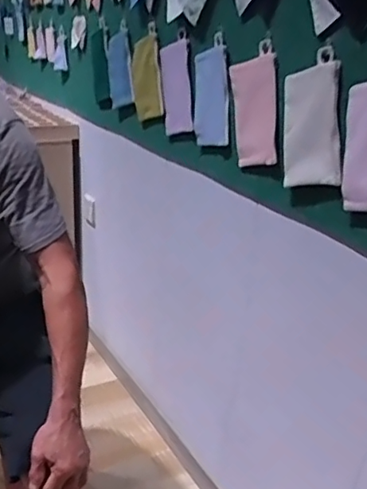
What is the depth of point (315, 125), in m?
0.925
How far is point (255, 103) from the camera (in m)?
1.048
